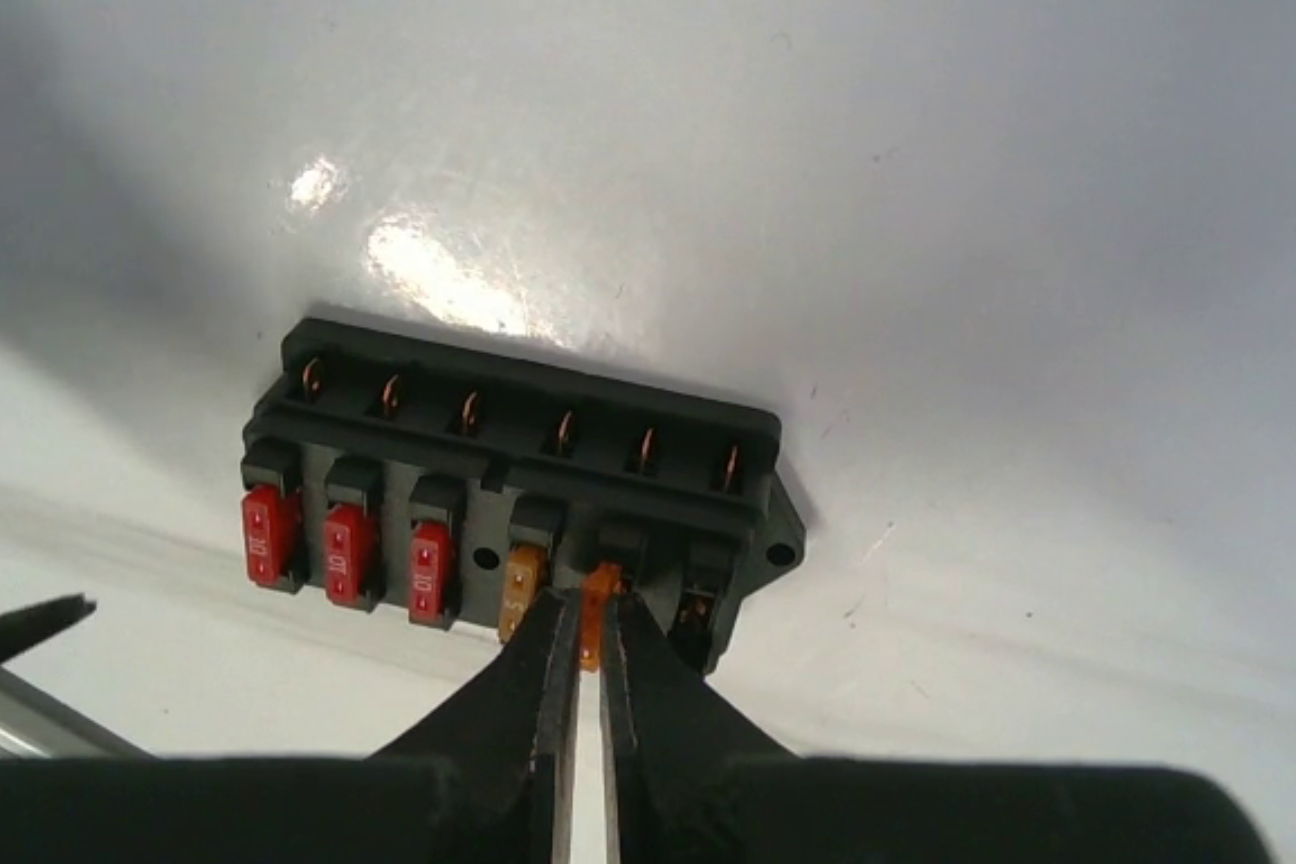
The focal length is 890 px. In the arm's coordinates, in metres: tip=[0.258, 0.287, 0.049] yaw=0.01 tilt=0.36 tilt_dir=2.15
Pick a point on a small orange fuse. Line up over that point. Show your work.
Small orange fuse: pixel (603, 582)
Where the gripper would land: (582, 579)
Error right in the image ≈ 0.005 m
Error up in the image ≈ 0.005 m
Image right, in the arm's axes = (cos(yaw), sin(yaw)) = (cos(0.01), sin(0.01)) = (1.000, 0.010)
Image up, in the arm's axes = (-sin(yaw), cos(yaw)) = (-0.010, 1.000)
Move = error right × image right + error up × image up = 0.005 × (1.000, 0.010) + 0.005 × (-0.010, 1.000) = (0.005, 0.005) m
New position = tip + move = (0.258, 0.287) + (0.005, 0.005) = (0.263, 0.292) m
Length of the move = √(0.005² + 0.005²) = 0.007 m
Lined up before the move (within 0.02 m)? 0.007 < 0.02, so yes
